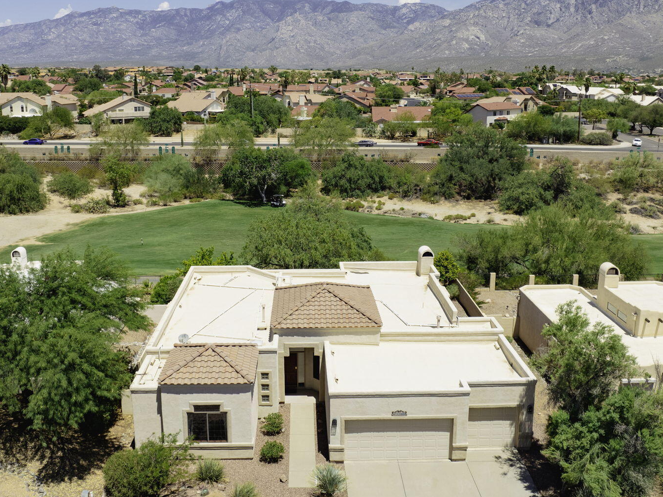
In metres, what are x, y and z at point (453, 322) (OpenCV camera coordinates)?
(5.02, 3.03, 26.33)

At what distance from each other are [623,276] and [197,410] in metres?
29.4

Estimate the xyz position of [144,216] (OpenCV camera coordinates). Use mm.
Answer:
(-18761, -3194, 62120)

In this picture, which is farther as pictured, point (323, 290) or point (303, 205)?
point (303, 205)

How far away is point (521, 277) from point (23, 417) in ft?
93.8

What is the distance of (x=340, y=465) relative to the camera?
68.4 feet

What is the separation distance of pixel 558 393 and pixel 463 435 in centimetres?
338

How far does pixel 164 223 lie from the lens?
5994 centimetres

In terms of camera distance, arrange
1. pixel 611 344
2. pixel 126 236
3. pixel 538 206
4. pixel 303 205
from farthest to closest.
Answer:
pixel 538 206 → pixel 126 236 → pixel 303 205 → pixel 611 344

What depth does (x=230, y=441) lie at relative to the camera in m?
20.7

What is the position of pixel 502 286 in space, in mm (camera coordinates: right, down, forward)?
(10373, 2271, 38785)

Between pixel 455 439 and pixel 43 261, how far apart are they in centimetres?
1551

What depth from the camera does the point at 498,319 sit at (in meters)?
32.6

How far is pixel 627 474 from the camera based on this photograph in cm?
1787

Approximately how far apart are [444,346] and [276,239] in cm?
1309

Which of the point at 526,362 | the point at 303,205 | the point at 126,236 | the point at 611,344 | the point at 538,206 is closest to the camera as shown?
the point at 611,344

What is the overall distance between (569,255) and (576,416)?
66.8ft

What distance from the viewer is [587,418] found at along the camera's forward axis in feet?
60.6

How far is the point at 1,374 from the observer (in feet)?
63.8

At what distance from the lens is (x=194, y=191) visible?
72151 mm

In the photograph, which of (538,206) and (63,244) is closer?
(63,244)

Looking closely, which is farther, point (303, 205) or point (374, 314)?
point (303, 205)

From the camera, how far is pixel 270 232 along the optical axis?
35.1 m
